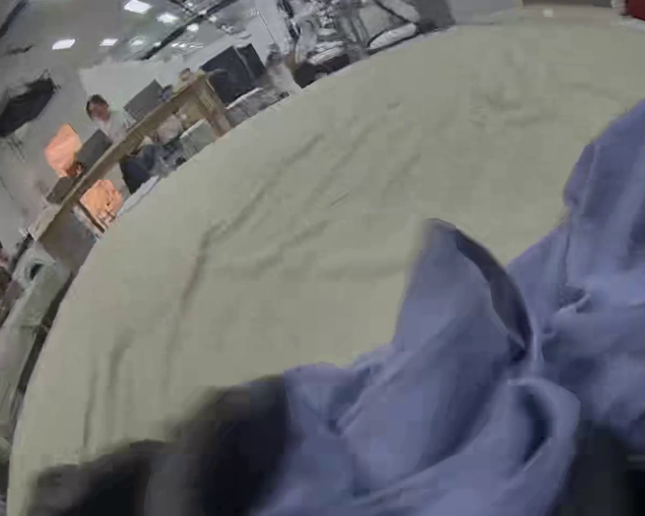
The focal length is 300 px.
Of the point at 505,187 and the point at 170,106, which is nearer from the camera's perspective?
the point at 505,187

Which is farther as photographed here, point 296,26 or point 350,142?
point 296,26

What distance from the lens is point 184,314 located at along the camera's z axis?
12.05 inches

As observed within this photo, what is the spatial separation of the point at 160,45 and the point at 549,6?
856.5 cm

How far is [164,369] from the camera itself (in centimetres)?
26.2

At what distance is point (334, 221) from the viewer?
0.28m

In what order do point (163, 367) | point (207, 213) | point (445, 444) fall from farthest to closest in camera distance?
point (207, 213) > point (163, 367) > point (445, 444)

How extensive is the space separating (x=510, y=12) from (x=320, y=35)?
3.16 meters

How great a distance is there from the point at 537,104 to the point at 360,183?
0.23 meters

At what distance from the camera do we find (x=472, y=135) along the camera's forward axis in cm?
26.9

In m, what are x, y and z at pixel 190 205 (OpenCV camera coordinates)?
(-0.261, -0.098, 0.565)

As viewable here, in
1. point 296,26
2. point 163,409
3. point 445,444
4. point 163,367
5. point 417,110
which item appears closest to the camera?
point 445,444

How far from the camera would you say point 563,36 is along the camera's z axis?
14.56 inches

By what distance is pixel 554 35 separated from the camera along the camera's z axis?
39.0 cm

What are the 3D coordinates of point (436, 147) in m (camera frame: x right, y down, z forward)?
(0.114, -0.115, 0.284)

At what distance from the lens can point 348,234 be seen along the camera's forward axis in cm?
25.6

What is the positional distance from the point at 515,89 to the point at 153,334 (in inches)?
20.88

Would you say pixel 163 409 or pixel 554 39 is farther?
pixel 554 39

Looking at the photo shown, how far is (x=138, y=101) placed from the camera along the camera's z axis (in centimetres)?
170.7

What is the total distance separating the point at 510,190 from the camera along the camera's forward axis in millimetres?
197

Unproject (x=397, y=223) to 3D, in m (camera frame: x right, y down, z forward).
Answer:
(0.059, -0.027, 0.235)

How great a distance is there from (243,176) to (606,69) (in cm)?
60.0
